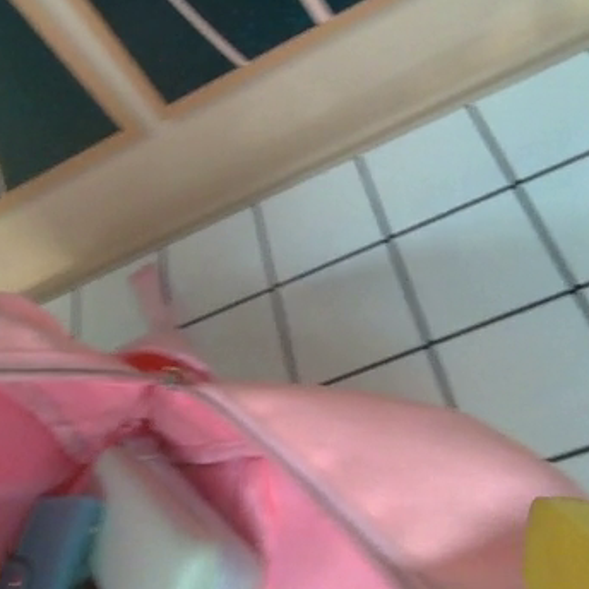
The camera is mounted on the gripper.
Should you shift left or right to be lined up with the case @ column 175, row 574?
left
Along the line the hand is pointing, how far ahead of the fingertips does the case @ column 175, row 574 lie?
14.7 cm
